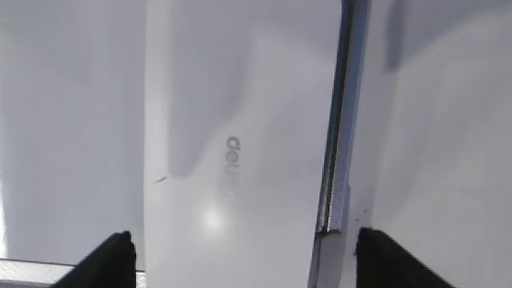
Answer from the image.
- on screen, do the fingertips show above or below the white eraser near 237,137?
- Below.
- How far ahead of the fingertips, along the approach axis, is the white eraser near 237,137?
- About 40 millimetres.
